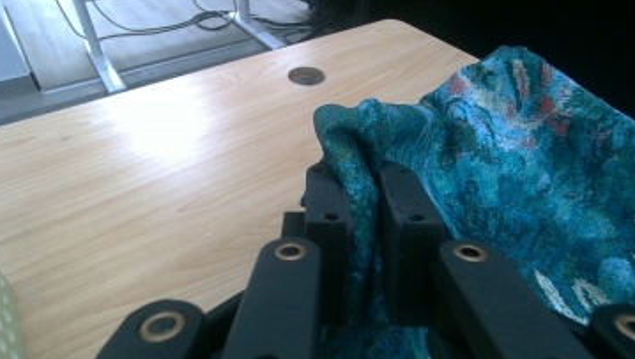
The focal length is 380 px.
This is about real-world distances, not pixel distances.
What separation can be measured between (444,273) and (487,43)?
1.435m

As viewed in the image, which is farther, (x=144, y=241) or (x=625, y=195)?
(x=144, y=241)

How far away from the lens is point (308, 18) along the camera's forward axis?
7.063ft

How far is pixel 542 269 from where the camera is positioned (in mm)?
139

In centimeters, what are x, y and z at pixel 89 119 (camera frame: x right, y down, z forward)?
(-24.8, -6.5, 41.4)

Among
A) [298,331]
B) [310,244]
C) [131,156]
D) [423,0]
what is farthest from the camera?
[423,0]

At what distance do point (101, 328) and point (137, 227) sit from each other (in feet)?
0.278

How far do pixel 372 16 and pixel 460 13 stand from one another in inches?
14.61

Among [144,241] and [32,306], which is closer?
[32,306]

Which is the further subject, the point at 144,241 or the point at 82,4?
the point at 82,4

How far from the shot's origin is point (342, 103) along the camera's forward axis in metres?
0.460

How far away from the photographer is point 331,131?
11.0 cm

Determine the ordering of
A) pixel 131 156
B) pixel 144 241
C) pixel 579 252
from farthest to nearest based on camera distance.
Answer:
pixel 131 156
pixel 144 241
pixel 579 252

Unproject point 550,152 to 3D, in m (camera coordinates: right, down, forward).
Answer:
(0.100, -0.011, 0.163)

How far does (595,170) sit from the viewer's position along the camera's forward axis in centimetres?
15.1

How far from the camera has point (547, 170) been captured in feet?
0.524

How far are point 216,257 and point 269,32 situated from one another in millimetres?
1908

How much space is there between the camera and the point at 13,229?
30.6 cm

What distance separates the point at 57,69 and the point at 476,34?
1711 millimetres

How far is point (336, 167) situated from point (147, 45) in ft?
6.727

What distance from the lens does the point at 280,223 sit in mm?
324

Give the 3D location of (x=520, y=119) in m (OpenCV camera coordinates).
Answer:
(0.091, -0.027, 0.170)

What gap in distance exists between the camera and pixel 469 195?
0.149m
